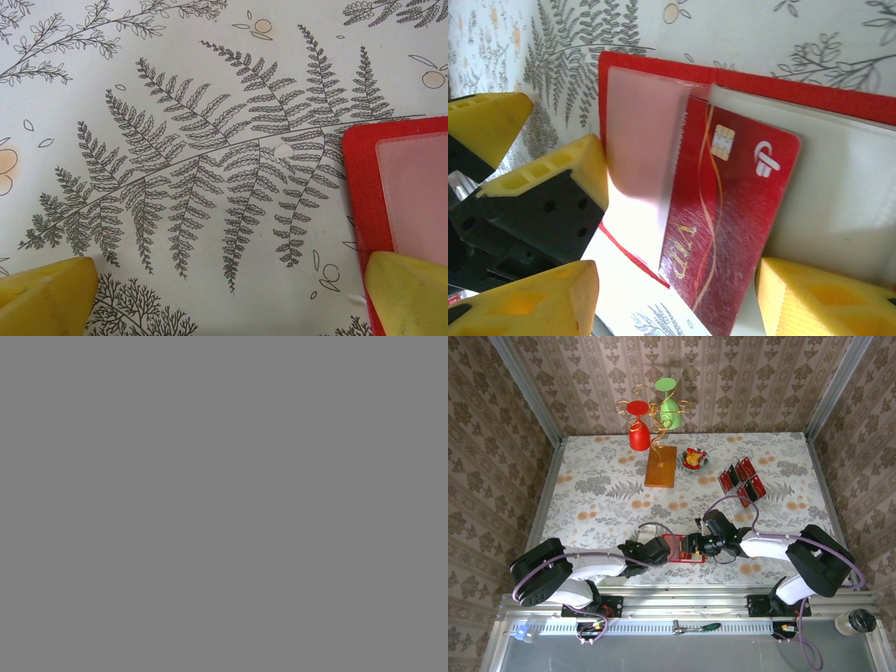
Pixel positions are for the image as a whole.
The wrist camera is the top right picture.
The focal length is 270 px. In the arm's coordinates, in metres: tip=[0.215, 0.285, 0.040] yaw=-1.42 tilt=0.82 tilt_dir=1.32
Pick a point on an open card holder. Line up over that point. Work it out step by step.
Open card holder: at (762, 81)
Spot straight below the gripper: (712, 252)
Error right in the picture ≈ 0.016 m
Error up in the picture ≈ 0.064 m
Picture right, in the arm's axes = (cos(yaw), sin(yaw)) = (cos(-1.42), sin(-1.42)) = (0.150, -0.989)
Picture up, in the arm's axes = (-sin(yaw), cos(yaw)) = (0.989, 0.150)
Move = error right * picture right + error up * picture up = 0.016 * (0.150, -0.989) + 0.064 * (0.989, 0.150) = (0.066, -0.006) m
Target = tip + move = (0.215, 0.285) + (0.066, -0.006) = (0.281, 0.279) m
Distance to move = sqrt(0.066^2 + (-0.006)^2) = 0.066 m
Lined up to begin with (within 0.02 m)? 0.066 >= 0.02, so no
